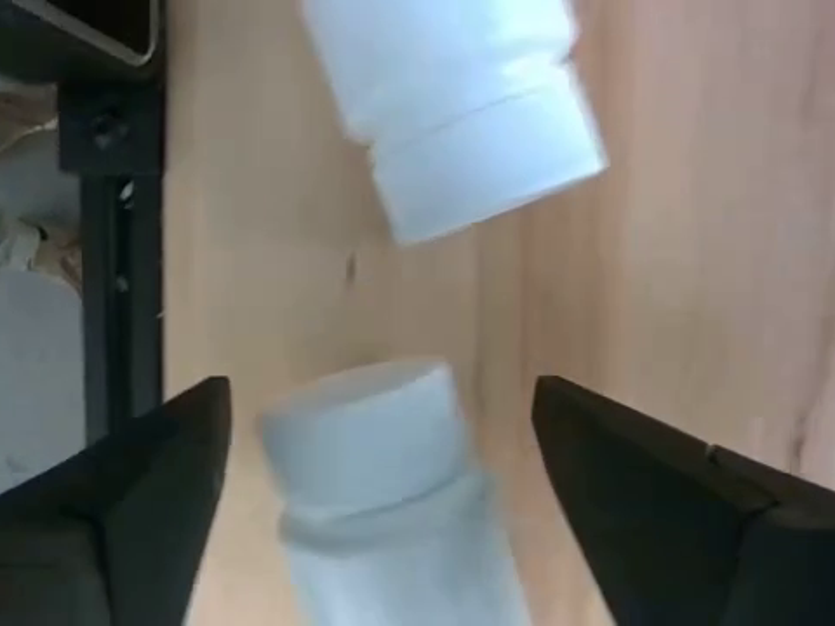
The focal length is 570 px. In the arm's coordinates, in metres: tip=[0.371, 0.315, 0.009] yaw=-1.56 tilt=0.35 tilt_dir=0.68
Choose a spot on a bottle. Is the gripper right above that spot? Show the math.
Bottle: pixel (394, 538)
Where the gripper would land: (397, 407)
Error right in the image ≈ 0.001 m
Error up in the image ≈ -0.025 m
Image right, in the arm's axes = (cos(yaw), sin(yaw)) = (cos(-1.56), sin(-1.56)) = (0.011, -1.000)
Image up, in the arm's axes = (-sin(yaw), cos(yaw)) = (1.000, 0.011)
Move = error right × image right + error up × image up = 0.001 × (0.011, -1.000) + (-0.025) × (1.000, 0.011) = (-0.025, -0.001) m
Goal = tip + move = (0.371, 0.315) + (-0.025, -0.001) = (0.346, 0.314) m
Distance to move = √((-0.025)² + (-0.001)²) = 0.025 m
Lined up (within 0.02 m)? 0.025 ≥ 0.02, so no
